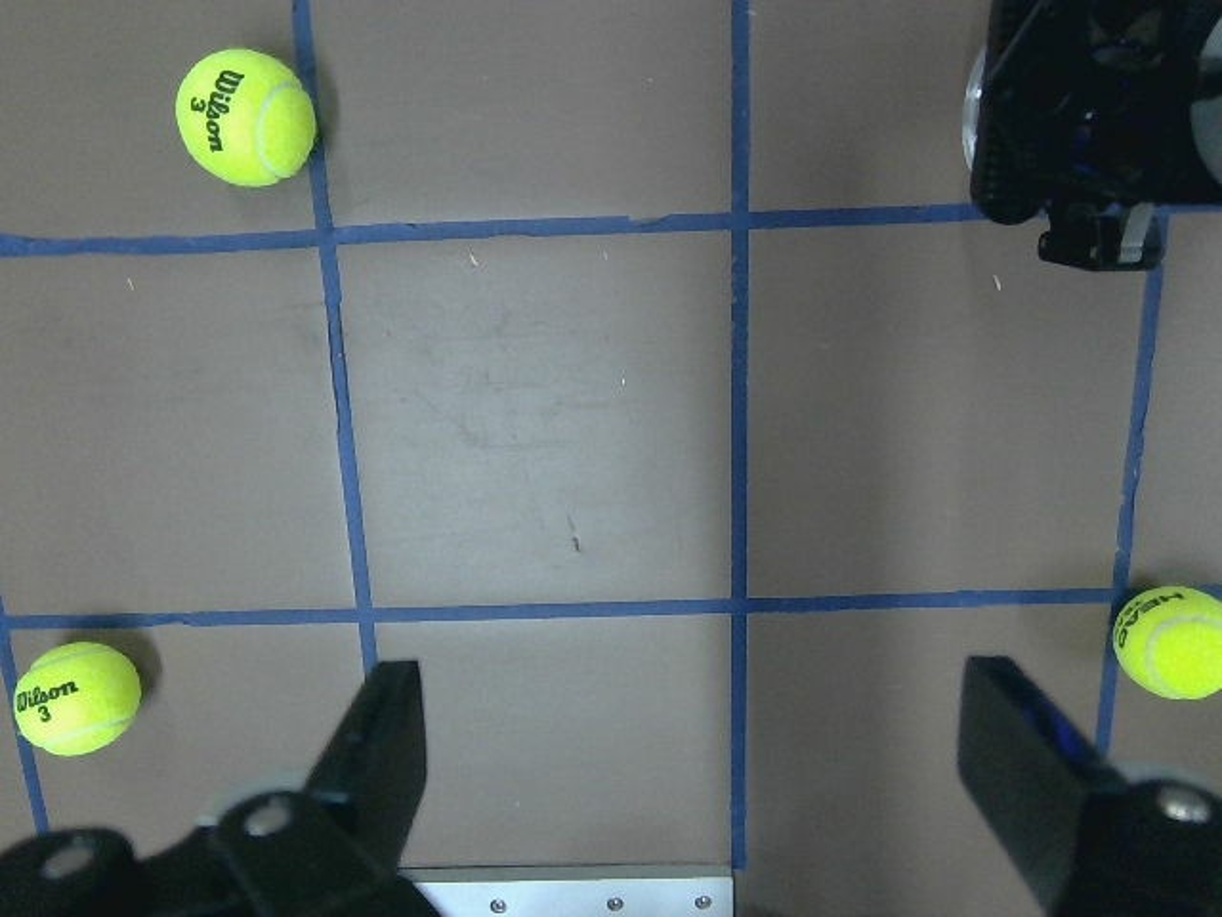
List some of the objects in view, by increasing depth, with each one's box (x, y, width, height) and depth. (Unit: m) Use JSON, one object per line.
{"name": "yellow tennis ball", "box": [176, 50, 141, 137], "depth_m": 0.440}
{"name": "yellow tennis ball", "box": [1113, 586, 109, 113], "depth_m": 0.514}
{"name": "yellow tennis ball", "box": [13, 642, 128, 115], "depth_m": 0.527}

